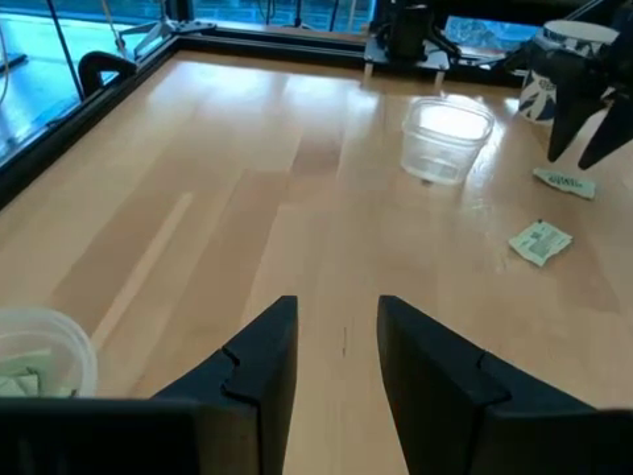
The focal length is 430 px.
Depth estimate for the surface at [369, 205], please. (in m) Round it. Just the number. 0.42
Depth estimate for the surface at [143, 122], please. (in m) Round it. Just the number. 0.50
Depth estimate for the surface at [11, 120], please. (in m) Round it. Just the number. 2.14
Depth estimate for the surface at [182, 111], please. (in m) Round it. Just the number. 0.53
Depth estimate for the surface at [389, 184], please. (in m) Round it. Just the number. 0.44
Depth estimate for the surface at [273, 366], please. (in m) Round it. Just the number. 0.07
